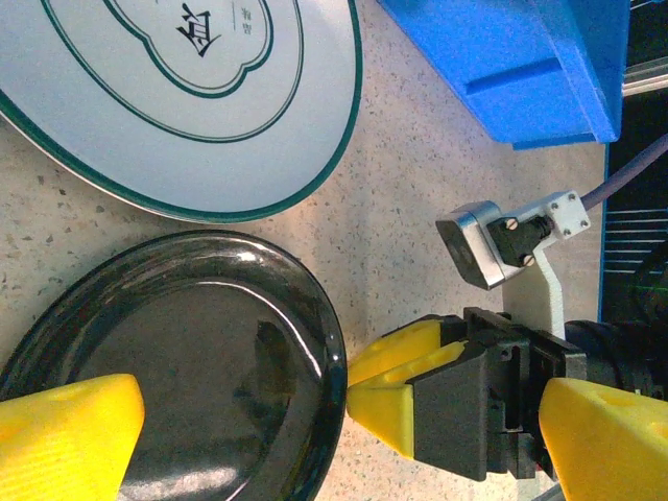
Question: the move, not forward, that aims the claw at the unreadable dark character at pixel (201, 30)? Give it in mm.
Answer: 60 mm left, 78 mm up

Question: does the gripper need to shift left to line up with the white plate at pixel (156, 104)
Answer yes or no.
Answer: yes

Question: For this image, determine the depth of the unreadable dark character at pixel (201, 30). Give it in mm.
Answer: 173 mm

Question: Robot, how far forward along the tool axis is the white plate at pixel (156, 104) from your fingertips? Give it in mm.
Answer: 100 mm

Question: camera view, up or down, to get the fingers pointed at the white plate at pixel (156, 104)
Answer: up

